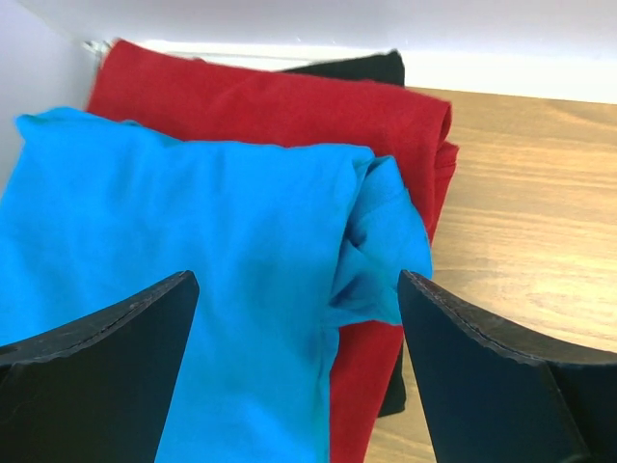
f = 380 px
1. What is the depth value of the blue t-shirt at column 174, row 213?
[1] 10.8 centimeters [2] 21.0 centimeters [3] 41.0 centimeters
[2] 21.0 centimeters
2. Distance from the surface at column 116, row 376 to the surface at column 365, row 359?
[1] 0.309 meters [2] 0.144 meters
[2] 0.144 meters
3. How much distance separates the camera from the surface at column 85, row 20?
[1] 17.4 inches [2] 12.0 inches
[2] 12.0 inches
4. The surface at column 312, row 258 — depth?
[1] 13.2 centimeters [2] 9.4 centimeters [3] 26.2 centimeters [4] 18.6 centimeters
[4] 18.6 centimeters
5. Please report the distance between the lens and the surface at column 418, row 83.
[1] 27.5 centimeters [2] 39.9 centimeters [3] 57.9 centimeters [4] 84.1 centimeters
[1] 27.5 centimeters
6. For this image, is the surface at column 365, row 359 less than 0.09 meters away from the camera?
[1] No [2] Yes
[1] No
